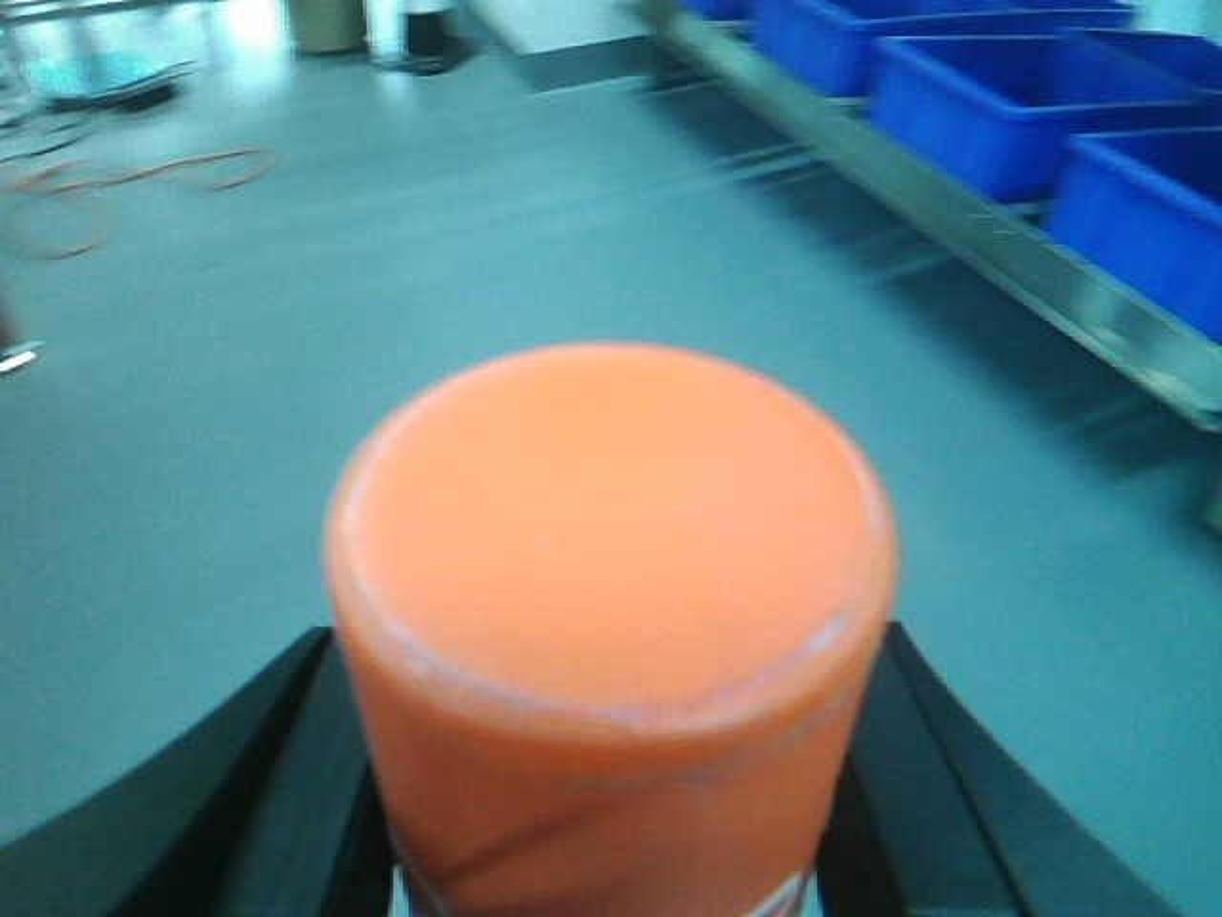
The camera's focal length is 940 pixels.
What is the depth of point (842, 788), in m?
0.089
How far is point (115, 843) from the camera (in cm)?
7.2
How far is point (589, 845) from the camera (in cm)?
7.4
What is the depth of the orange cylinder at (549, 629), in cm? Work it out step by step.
True size ≈ 4.3 cm
Opposite edges: (337, 629), (884, 629)
Size in pixels = 884 - 337 = 547 px
Distance = focal length * true size / size in pixels = 940 * 4.3 / 547 = 7.4 cm
